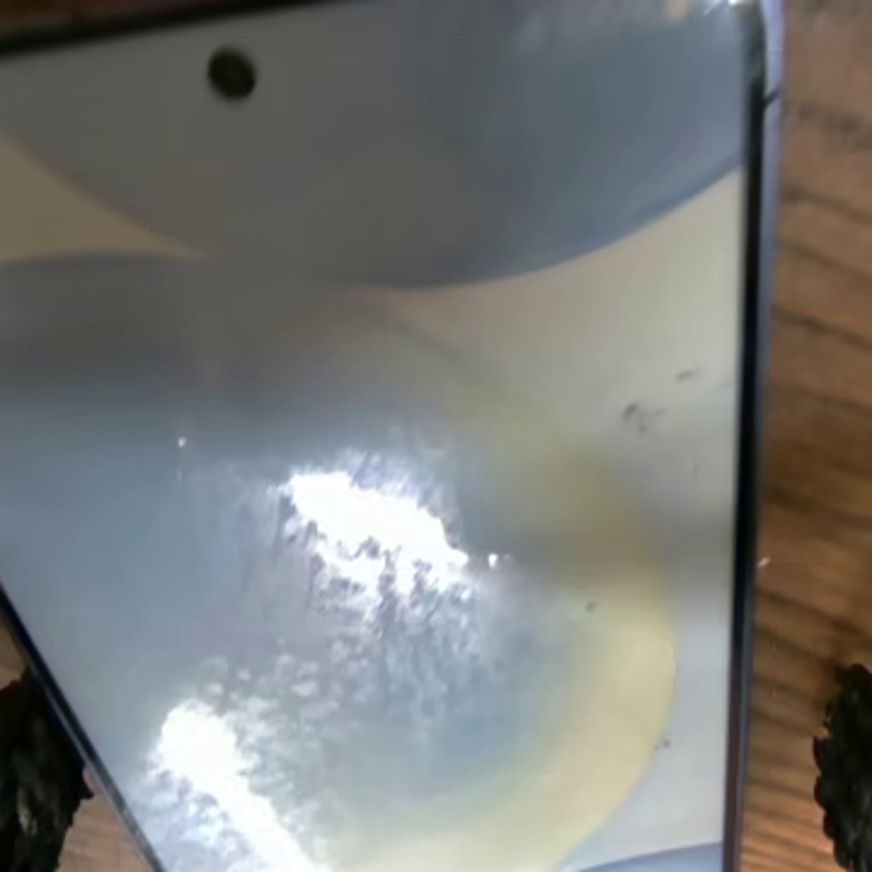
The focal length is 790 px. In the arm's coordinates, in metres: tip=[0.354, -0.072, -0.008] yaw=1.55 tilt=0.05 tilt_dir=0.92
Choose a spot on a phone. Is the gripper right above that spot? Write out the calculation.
Phone: pixel (284, 274)
Where the gripper would land: (454, 715)
Gap right in the picture ~ -0.014 m
Gap up in the picture ~ 0.056 m
Picture right, in the arm's axes = (cos(yaw), sin(yaw)) = (cos(1.55), sin(1.55)) = (0.021, 1.000)
Picture up, in the arm's axes = (-sin(yaw), cos(yaw)) = (-1.000, 0.021)
Move = gap right * picture right + gap up * picture up = -0.014 * (0.021, 1.000) + 0.056 * (-1.000, 0.021) = (-0.056, -0.013) m
New position = tip + move = (0.354, -0.072) + (-0.056, -0.013) = (0.298, -0.085) m
Distance to move = sqrt((-0.056)**2 + (-0.013)**2) = 0.057 m
Lined up (within 0.02 m)? 0.057 >= 0.02, so no
